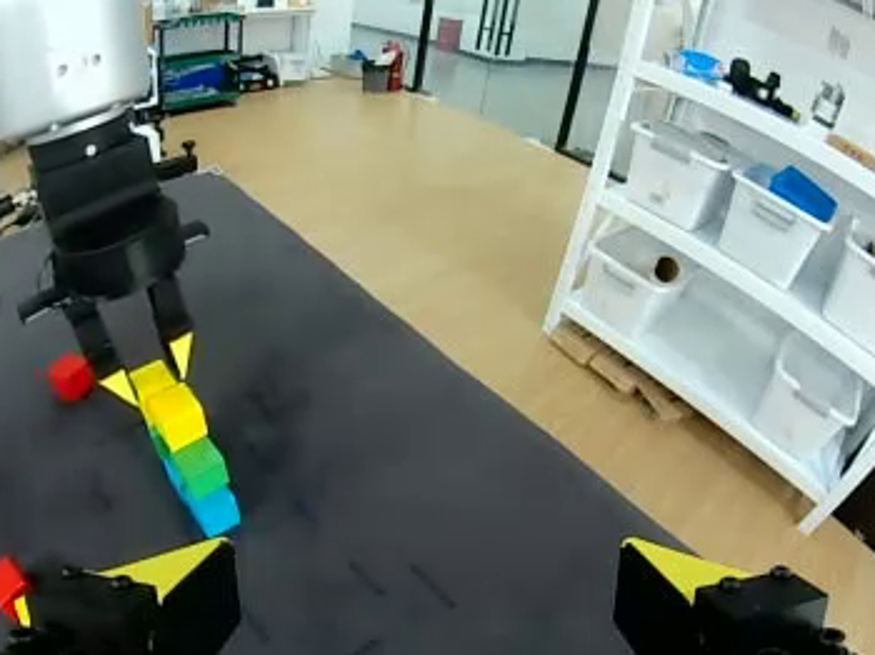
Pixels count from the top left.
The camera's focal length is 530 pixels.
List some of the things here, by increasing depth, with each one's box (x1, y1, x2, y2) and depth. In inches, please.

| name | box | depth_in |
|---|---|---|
| green block | [172, 438, 230, 498] | 12.9 |
| blue block | [188, 488, 240, 538] | 13.6 |
| red block | [48, 352, 95, 402] | 15.7 |
| white plastic bin | [718, 170, 830, 288] | 44.3 |
| white plastic bin | [755, 332, 862, 462] | 46.8 |
| white plastic bin | [628, 122, 730, 230] | 49.9 |
| white plastic bin | [582, 228, 690, 338] | 58.9 |
| white metal shelf | [562, 295, 835, 502] | 62.8 |

